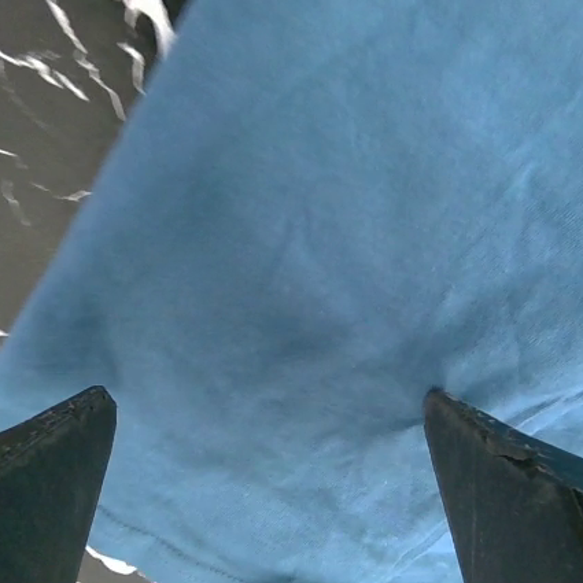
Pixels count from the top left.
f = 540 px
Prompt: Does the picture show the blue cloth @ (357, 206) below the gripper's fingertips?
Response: No.

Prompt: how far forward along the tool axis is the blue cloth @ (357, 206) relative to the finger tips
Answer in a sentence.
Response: The remaining forward travel before the fingers are even with the blue cloth is 2.5 centimetres.

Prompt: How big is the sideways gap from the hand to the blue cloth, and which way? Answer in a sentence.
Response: Measured left/right from the fingertips, the blue cloth sits 2.0 centimetres right.

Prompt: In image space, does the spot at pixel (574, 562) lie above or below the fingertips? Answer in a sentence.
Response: The spot at pixel (574, 562) appears below the fingertips in the 2D image.

